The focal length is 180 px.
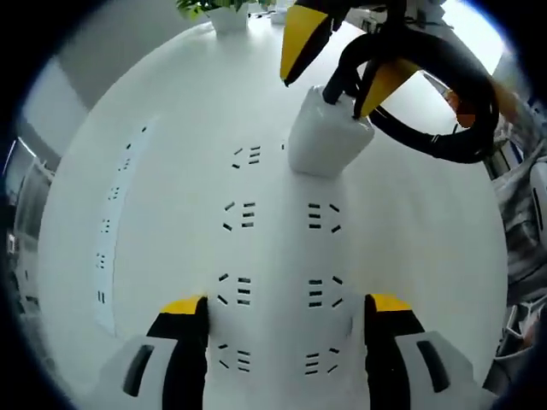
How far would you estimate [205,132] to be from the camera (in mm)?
174

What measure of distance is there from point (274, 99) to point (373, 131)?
16.2 centimetres

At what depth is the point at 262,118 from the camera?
179mm

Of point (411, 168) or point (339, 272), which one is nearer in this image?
point (339, 272)

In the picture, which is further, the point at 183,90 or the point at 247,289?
the point at 183,90

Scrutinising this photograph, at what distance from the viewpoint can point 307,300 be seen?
93 millimetres

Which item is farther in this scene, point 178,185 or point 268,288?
point 178,185

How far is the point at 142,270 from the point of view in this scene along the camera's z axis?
0.125m

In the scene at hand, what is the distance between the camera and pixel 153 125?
18.8cm

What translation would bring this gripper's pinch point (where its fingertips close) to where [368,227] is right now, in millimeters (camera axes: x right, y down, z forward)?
(75, -40, 13)

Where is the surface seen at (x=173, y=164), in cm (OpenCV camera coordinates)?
(-11.6, -5.4, 16.1)

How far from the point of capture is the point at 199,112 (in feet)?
0.620

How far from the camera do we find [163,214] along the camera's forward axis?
0.143m

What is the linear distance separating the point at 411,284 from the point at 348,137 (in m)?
0.133

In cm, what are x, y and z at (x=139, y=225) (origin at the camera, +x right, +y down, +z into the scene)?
(-14.2, 1.0, 13.9)

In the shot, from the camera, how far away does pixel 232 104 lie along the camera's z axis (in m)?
0.191

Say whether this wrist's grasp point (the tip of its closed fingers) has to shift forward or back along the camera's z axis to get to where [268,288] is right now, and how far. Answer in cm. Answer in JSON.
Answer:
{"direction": "back", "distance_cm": 3.0}

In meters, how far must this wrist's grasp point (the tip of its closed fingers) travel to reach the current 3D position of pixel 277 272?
0.033

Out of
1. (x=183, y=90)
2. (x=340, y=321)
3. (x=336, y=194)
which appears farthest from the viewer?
(x=183, y=90)

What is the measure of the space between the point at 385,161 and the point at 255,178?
0.137 metres

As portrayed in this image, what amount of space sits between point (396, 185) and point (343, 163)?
0.290ft

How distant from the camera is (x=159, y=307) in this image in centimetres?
11.4

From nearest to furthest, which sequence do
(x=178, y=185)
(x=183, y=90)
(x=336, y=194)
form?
(x=336, y=194) < (x=178, y=185) < (x=183, y=90)

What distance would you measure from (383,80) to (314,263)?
0.358 feet

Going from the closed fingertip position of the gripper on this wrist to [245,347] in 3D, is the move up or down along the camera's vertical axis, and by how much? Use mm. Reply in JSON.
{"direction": "down", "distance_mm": 26}

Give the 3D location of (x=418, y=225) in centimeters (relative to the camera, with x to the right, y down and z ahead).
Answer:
(13.1, 1.0, 13.7)

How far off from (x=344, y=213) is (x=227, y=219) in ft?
0.257
